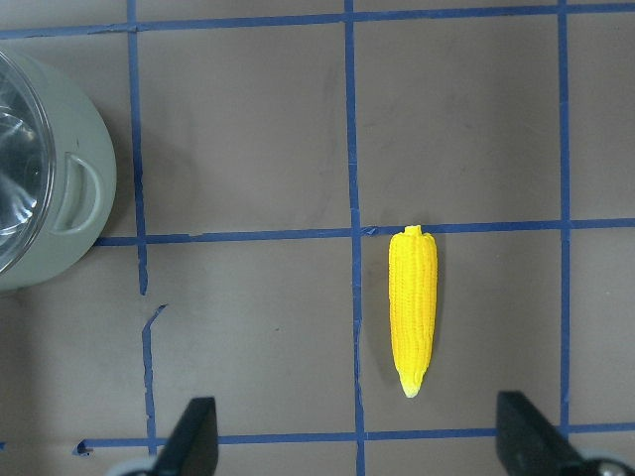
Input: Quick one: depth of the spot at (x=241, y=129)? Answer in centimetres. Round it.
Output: 52 centimetres
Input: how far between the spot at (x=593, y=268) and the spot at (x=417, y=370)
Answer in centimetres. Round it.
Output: 23 centimetres
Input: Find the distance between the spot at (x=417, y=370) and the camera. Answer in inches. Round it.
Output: 20 inches
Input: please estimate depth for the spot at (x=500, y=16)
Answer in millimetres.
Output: 505 millimetres
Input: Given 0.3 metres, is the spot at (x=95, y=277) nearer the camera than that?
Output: nope
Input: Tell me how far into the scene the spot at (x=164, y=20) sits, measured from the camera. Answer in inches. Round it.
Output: 20 inches
